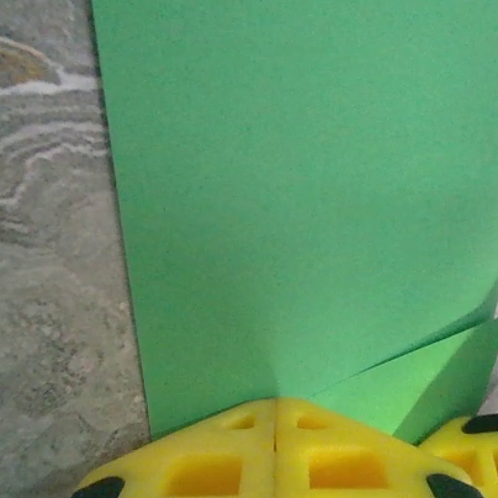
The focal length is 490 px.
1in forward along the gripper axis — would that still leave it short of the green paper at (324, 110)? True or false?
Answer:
false
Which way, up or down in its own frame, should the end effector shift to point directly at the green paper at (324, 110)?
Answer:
up
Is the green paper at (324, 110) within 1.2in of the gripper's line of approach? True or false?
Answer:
false
